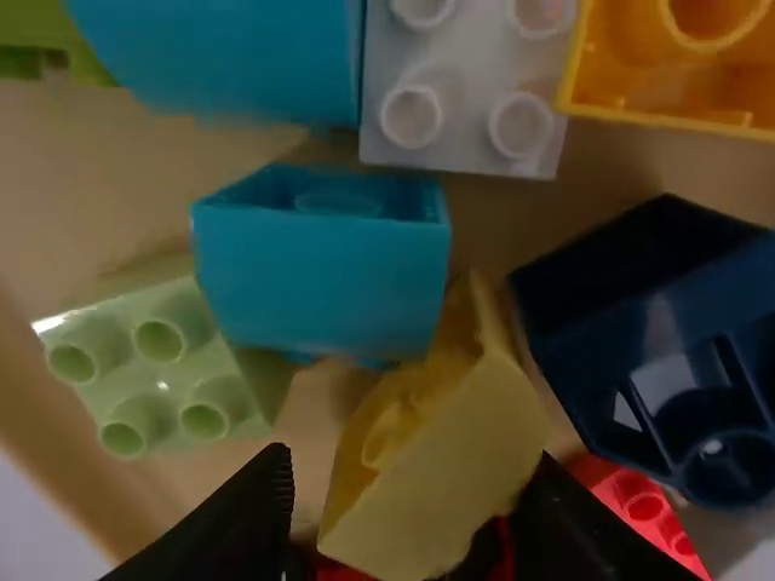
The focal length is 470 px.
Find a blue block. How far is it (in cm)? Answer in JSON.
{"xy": [649, 315], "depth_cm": 6.6}
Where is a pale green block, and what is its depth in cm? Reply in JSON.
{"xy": [162, 384], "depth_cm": 8.2}
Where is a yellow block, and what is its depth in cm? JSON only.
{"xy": [440, 448], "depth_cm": 6.6}
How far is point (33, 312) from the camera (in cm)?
9.9
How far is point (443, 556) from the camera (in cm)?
7.4
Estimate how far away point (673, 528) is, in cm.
10.6
